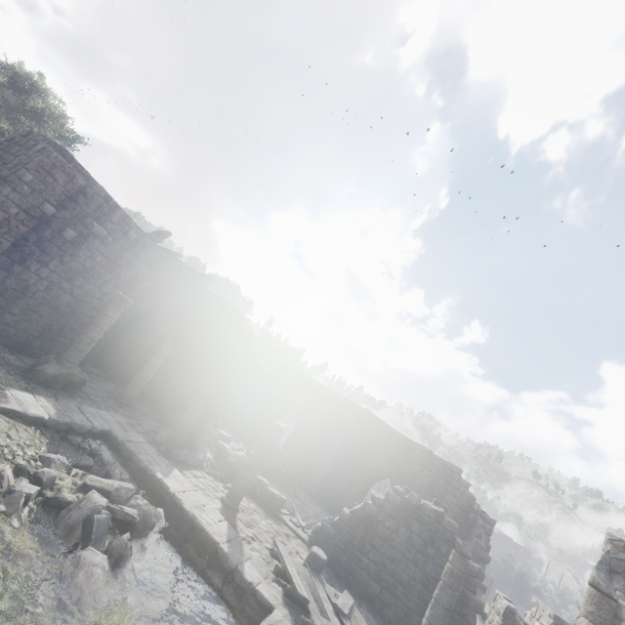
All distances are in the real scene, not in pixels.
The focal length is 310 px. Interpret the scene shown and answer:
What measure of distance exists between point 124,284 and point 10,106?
1528 centimetres

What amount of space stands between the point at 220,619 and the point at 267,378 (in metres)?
20.0

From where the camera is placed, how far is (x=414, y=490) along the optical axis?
67.2ft

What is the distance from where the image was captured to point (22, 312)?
1198cm

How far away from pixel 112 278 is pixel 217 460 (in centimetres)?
949

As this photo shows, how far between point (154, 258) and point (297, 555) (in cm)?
1423

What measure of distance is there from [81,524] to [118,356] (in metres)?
12.3

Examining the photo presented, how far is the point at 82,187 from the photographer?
38.8 ft

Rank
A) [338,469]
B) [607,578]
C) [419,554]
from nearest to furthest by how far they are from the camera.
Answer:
[607,578], [419,554], [338,469]

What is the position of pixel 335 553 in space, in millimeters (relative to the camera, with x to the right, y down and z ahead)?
(885, 9286, 12055)

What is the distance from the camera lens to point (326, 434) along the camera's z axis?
76.6ft

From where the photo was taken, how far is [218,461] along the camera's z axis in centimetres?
1380

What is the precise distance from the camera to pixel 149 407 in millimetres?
16141

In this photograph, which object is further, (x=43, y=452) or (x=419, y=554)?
(x=419, y=554)

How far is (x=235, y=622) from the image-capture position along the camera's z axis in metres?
6.77

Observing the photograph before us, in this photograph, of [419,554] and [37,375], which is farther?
[419,554]

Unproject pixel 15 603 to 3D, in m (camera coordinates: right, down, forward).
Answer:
(-4.10, 4.01, 4.31)

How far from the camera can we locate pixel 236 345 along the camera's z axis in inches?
682

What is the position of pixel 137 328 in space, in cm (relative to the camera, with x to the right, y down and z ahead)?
(-969, 89, 1728)

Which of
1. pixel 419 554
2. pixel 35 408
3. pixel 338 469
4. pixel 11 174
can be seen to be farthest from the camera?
pixel 338 469

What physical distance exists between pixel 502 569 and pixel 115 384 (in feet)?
197

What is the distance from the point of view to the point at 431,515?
39.2ft

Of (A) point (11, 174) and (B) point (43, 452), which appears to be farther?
(A) point (11, 174)
